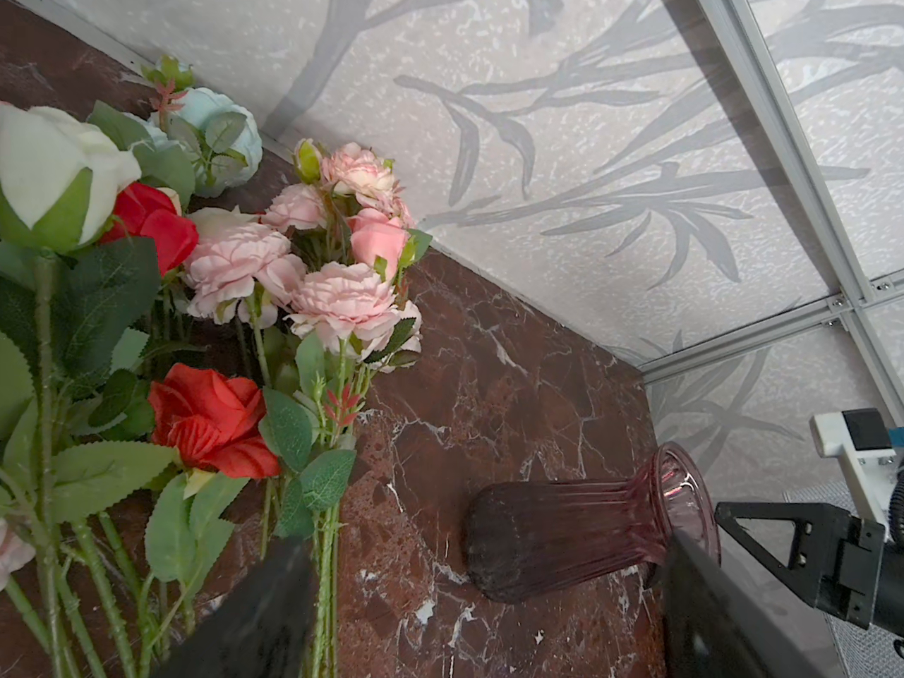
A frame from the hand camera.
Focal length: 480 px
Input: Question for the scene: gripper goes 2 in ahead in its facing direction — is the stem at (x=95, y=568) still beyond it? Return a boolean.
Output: True
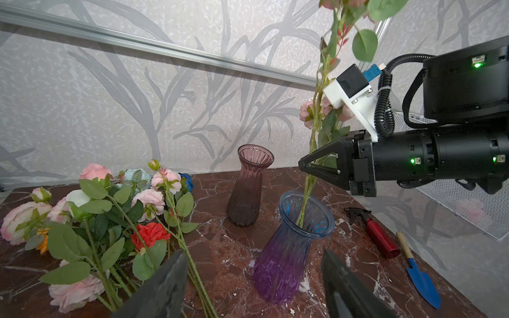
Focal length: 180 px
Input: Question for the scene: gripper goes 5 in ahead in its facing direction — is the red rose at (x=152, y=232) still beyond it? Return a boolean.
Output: True
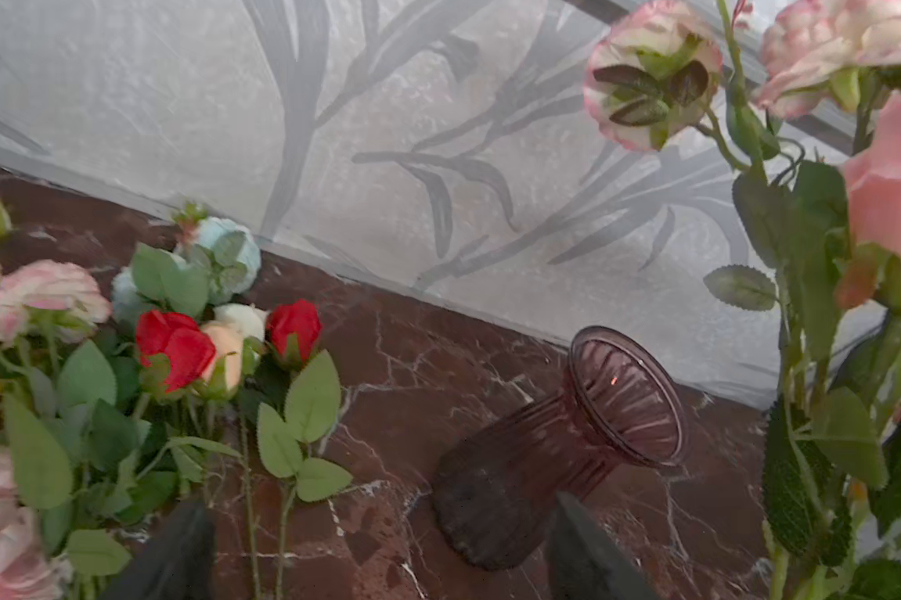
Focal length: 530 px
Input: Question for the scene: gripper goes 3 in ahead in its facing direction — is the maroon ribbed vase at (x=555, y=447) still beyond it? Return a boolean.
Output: True
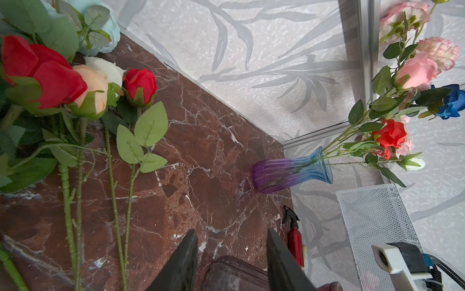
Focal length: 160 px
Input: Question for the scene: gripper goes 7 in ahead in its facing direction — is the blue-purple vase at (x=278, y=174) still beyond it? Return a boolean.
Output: True
